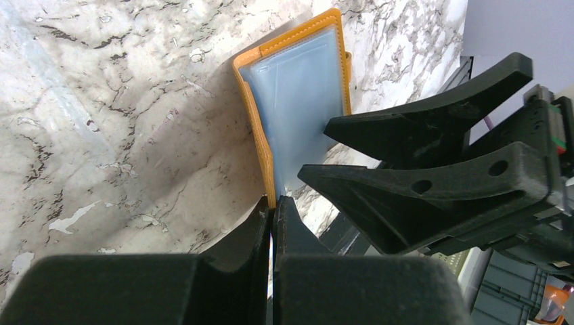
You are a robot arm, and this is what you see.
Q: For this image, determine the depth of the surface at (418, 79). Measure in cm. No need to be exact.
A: roughly 41 cm
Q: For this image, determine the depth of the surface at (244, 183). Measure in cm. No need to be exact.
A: roughly 21 cm
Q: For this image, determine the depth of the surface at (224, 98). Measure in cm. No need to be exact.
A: roughly 17 cm
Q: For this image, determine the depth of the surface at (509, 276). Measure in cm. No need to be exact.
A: roughly 213 cm
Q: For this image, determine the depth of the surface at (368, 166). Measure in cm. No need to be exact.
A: roughly 36 cm
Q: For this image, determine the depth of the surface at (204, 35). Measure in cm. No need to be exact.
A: roughly 15 cm
